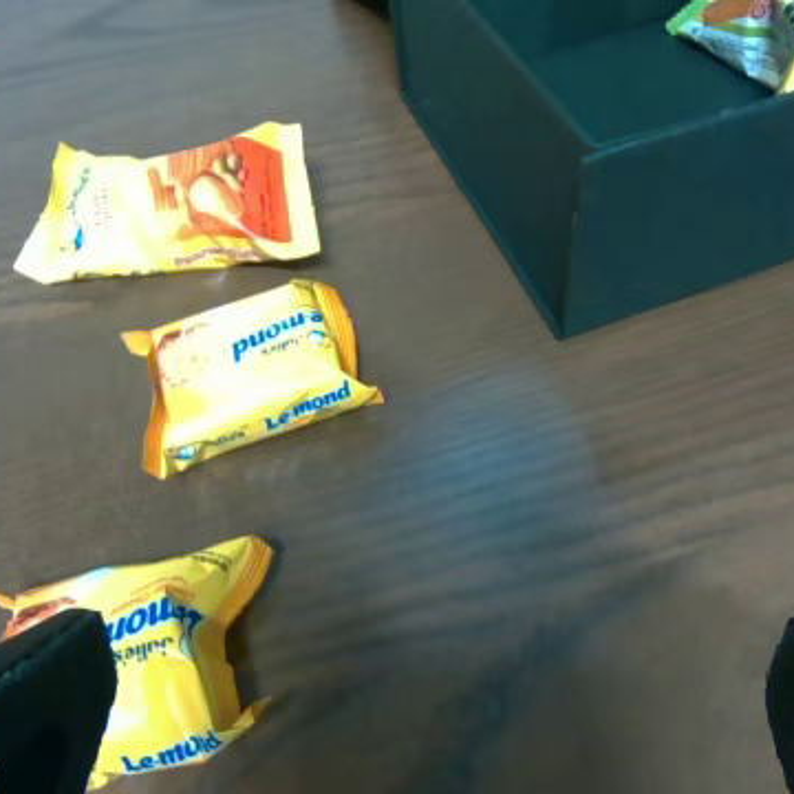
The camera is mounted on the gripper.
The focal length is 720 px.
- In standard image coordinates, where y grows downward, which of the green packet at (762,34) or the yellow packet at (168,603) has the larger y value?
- The yellow packet
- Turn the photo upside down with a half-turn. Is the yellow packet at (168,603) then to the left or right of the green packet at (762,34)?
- Right
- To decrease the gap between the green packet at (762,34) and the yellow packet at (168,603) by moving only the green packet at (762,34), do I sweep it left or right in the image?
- Left
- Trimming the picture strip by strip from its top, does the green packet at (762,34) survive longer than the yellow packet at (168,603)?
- No
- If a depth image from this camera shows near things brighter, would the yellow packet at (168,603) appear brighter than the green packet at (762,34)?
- Yes
